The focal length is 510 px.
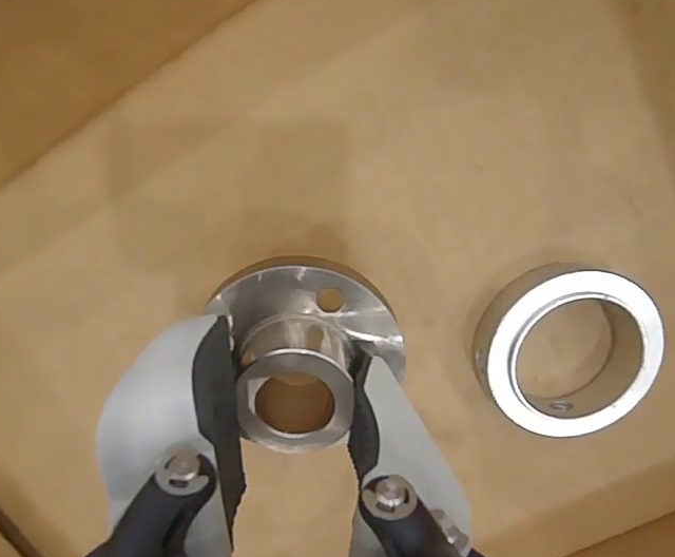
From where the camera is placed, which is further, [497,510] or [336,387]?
[497,510]

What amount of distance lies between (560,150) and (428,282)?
49 mm

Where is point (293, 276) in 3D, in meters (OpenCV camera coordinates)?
(-0.010, 0.000, 0.120)

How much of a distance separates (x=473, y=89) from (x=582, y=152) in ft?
0.113

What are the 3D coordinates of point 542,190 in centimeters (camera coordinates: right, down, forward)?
(5.6, -2.4, 15.0)

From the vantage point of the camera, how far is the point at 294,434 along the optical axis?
0.117 m

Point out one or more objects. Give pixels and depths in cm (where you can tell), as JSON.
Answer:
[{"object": "flanged metal hub", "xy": [315, 294], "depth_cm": 12.1}, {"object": "metal ring", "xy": [508, 367]}]

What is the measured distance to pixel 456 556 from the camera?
7.6 cm

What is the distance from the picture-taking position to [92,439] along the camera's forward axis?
0.523 feet

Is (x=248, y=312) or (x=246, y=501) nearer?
(x=248, y=312)

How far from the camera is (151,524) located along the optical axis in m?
0.068

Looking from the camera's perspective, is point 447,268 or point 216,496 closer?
point 216,496

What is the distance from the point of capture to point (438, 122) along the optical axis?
0.147 m

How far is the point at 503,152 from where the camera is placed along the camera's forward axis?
0.487ft

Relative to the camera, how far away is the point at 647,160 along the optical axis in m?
0.149

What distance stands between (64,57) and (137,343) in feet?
0.261

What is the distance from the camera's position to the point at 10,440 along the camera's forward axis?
0.159 metres

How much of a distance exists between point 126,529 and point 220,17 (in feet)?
0.413
